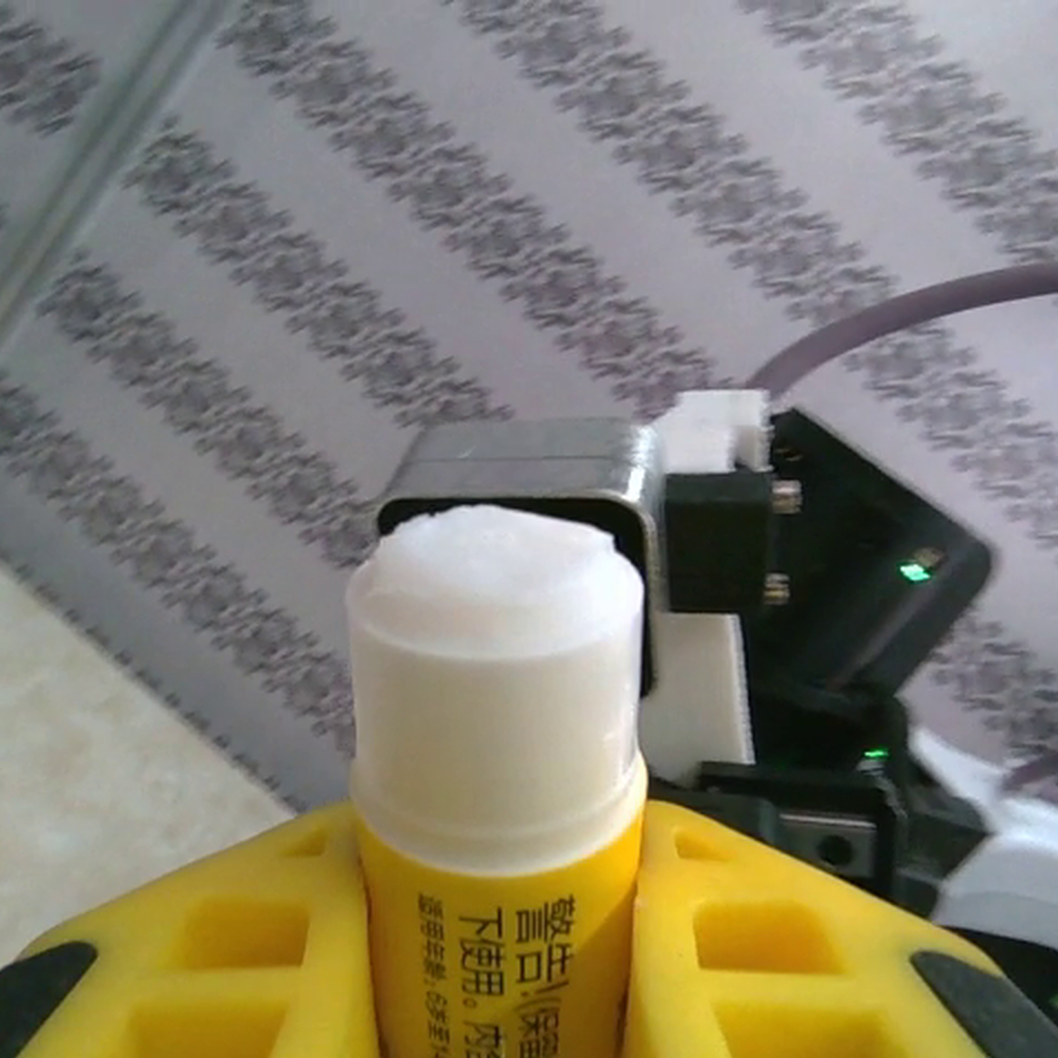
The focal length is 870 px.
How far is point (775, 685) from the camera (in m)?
0.209
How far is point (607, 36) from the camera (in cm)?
64.6
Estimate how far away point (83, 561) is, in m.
0.786
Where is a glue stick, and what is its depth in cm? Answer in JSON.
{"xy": [494, 618], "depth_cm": 6.4}
